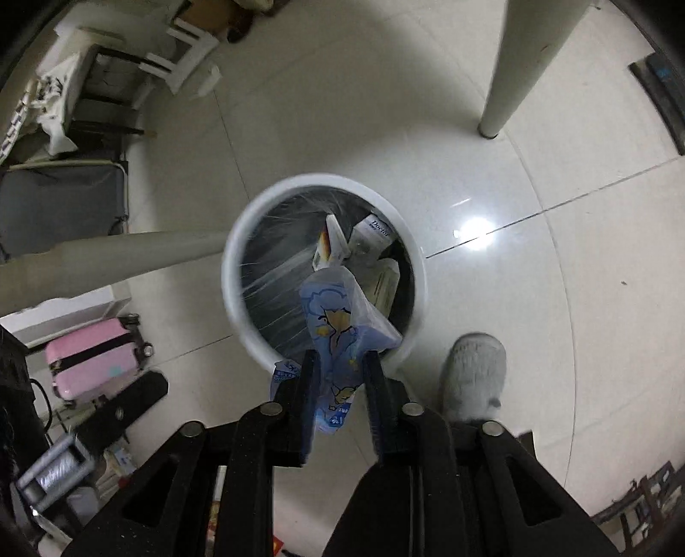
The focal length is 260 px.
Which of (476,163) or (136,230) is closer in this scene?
(476,163)

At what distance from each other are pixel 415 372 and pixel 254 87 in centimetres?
84.1

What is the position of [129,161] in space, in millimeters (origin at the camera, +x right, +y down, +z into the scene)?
(-929, -576, 788)

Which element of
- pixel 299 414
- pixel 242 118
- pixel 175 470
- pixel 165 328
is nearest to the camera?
pixel 175 470

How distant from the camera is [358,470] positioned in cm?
63.9

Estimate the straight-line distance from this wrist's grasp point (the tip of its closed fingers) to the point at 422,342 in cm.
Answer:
43.7

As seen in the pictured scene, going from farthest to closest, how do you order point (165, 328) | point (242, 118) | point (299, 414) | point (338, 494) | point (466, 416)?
point (165, 328) > point (338, 494) > point (242, 118) > point (466, 416) > point (299, 414)

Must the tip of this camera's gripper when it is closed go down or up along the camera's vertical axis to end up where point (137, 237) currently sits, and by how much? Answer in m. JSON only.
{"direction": "up", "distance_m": 0.118}

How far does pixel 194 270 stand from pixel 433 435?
807 mm

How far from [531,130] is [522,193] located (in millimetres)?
151

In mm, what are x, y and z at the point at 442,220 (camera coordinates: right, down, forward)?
(199, -136, 469)

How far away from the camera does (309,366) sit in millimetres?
99

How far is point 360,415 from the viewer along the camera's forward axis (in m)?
0.592

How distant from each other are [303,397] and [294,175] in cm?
56.5

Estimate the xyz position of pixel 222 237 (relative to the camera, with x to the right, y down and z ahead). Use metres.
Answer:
(-0.240, -0.111, 0.501)

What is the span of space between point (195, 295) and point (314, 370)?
2.521 ft

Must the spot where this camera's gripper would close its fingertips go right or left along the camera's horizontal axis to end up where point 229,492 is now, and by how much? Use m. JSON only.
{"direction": "left", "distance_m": 0.025}

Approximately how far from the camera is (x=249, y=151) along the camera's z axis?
58.0cm

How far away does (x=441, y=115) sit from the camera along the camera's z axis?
422 mm

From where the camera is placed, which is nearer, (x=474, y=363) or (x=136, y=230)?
(x=474, y=363)

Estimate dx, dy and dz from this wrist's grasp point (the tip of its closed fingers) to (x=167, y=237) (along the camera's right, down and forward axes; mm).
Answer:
(-284, -126, 235)

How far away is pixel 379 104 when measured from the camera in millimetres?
458

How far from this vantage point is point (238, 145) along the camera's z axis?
588 millimetres

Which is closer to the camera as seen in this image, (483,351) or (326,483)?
(483,351)

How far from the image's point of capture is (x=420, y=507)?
0.040 meters

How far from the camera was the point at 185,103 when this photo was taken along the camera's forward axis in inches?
24.87

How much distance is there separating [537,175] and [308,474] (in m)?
1.019
